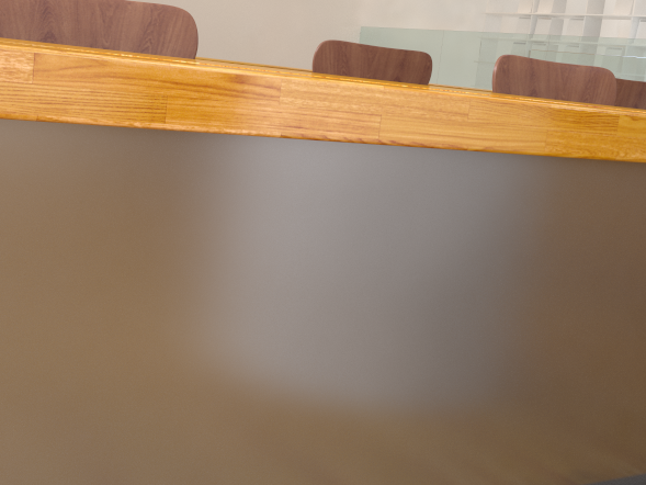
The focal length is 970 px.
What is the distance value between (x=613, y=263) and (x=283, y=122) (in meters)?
0.44

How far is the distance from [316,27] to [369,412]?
12.8 m

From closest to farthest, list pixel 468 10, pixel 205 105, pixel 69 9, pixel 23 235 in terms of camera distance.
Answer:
pixel 23 235
pixel 205 105
pixel 69 9
pixel 468 10

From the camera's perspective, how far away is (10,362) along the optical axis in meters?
0.70

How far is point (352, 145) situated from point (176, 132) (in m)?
0.16

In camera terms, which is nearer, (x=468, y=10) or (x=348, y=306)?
(x=348, y=306)

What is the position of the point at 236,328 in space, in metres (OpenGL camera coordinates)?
(-0.07, -0.07, -0.79)

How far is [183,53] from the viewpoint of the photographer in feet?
5.48

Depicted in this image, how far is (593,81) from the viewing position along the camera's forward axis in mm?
2288

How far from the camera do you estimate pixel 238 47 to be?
12.8m

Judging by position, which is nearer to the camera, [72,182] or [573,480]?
[72,182]

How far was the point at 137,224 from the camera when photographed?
726mm

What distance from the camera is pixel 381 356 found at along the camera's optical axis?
881mm

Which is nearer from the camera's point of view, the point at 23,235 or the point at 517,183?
the point at 23,235

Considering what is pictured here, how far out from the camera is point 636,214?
1.03 meters

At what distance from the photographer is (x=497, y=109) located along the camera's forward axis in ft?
2.89

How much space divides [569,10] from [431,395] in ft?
52.0

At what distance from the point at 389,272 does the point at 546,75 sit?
1478 millimetres

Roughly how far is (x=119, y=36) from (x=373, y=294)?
0.93m

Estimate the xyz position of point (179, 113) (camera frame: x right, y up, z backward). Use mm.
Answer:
(-106, 95, -715)

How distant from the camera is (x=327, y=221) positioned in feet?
2.68

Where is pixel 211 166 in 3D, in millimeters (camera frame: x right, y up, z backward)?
(-86, 59, -748)

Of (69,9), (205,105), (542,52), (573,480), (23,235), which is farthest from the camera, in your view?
(542,52)
